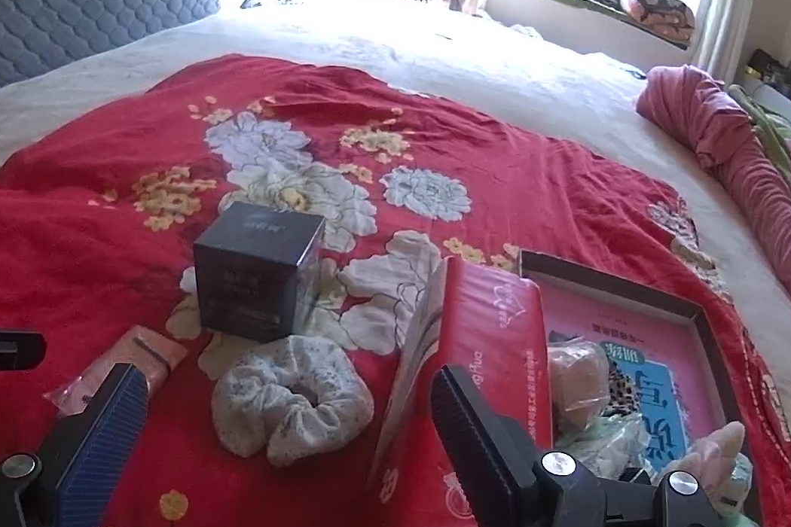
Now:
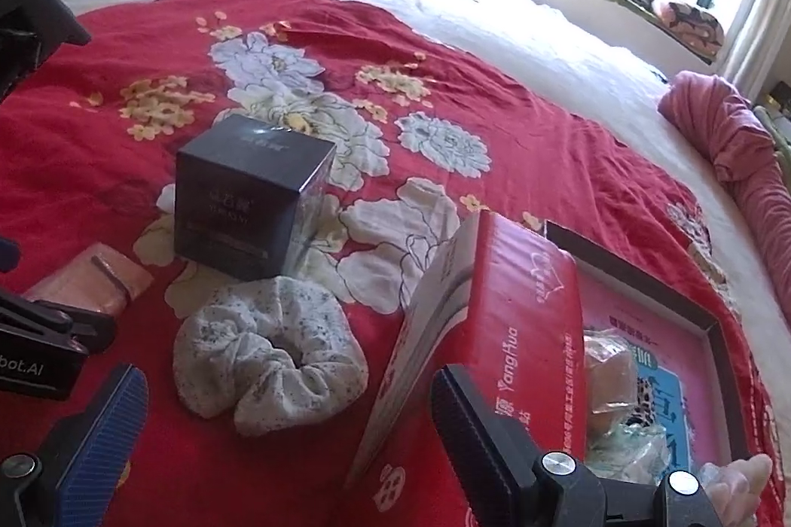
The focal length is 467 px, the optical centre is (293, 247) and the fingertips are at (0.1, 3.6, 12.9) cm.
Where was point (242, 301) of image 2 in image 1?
[263, 360]
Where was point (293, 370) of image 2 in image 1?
[310, 410]
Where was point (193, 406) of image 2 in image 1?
[233, 448]
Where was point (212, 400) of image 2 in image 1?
[247, 441]
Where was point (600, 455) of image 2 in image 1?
[581, 445]
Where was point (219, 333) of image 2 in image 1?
[247, 388]
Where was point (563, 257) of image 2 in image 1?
[526, 285]
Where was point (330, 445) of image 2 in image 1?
[348, 465]
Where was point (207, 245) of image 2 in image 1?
[228, 317]
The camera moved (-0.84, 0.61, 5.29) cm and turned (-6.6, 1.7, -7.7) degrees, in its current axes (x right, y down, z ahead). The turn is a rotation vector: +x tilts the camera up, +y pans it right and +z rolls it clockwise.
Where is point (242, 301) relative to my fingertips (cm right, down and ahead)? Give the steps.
In image 1: (263, 360)
Lens distortion: small
With the camera's turn undone = (263, 360) rotated by (6.6, -1.7, 7.7) degrees = (239, 299)
Parallax in x = 239 - 242 = -3 px, too small to triangulate
Estimated depth ~ 25.2 cm
Right of the camera = (x - centre x) * depth / focal length = (242 - 293) * 25.2 / 467 = -2.8 cm
Down from the camera = (y - centre y) * depth / focal length = (301 - 247) * 25.2 / 467 = 2.9 cm
From the fingertips = (right, down, depth) - fingertips = (-2.8, 2.9, 25.2) - (0.1, 3.6, 12.9) = (-2.9, -0.7, 12.3) cm
Is that point where the fingertips would close? no
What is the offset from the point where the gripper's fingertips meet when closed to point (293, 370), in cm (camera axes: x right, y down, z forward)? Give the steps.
In image 1: (310, 410)
Lens distortion: too large to triangulate
Estimated depth ~ 20.9 cm
Right of the camera ~ 0.0 cm
Down from the camera ~ 5.7 cm
From the fingertips = (right, down, depth) - fingertips = (0.0, 5.7, 20.9) - (0.1, 3.6, 12.9) = (-0.1, 2.1, 8.0) cm
Is that point where the fingertips would close? no
